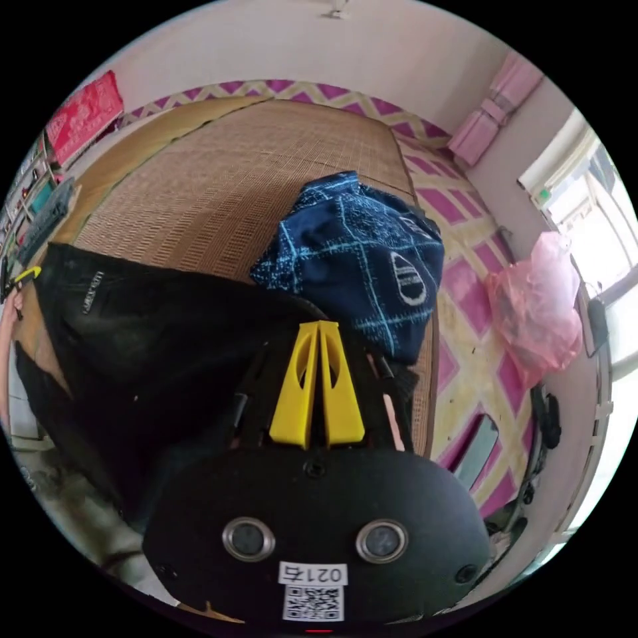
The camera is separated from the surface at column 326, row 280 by 28.9cm.
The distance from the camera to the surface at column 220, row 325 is 25.2cm.
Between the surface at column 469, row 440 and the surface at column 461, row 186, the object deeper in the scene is the surface at column 461, row 186.
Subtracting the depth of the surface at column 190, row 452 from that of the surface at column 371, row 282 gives 11.5cm.
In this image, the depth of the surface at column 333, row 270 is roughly 29.1cm.
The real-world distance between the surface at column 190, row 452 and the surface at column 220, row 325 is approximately 18.5cm.
